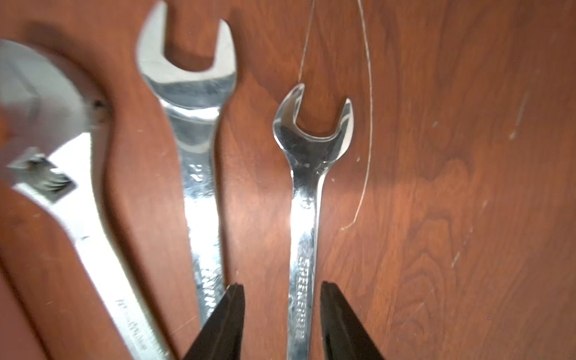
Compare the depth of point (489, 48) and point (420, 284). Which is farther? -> From the camera's viewpoint, the farther of point (489, 48) and point (420, 284) is point (420, 284).
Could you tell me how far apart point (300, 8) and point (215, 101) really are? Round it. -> Taking depth into account, point (300, 8) and point (215, 101) are 0.05 m apart.
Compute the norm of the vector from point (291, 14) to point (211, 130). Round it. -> As the crow flies, point (291, 14) to point (211, 130) is 0.06 m.
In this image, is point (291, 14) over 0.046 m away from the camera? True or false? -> true
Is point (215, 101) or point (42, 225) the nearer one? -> In the depth comparison of point (215, 101) and point (42, 225), the closer one is point (215, 101).
